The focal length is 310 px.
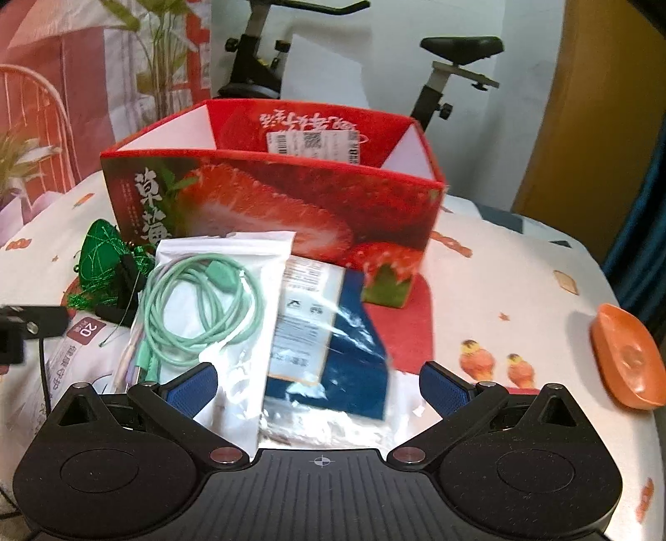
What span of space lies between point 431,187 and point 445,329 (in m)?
0.137

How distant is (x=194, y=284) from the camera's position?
20.7 centimetres

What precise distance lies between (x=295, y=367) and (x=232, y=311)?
0.053 meters

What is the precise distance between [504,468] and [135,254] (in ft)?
0.975

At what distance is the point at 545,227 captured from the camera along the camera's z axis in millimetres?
467

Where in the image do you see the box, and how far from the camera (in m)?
(270,204), 0.232 m

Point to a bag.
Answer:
(208,308)

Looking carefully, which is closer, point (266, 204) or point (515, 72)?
point (266, 204)

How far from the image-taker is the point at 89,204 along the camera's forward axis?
39.4 cm

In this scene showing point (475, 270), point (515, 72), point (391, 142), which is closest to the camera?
point (475, 270)

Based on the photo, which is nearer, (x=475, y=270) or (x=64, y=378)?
(x=64, y=378)

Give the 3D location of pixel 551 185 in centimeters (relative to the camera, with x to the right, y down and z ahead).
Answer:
(51.6, -23.5, 51.8)

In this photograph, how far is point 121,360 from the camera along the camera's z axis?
7.06 inches

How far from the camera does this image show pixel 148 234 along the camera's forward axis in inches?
10.93

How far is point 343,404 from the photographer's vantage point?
0.183m

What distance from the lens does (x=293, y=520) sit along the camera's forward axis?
40 millimetres

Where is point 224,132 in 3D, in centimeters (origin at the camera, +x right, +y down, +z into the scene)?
(-14.0, -23.7, 40.6)

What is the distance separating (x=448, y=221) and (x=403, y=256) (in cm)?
22.5

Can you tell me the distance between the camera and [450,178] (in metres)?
1.149
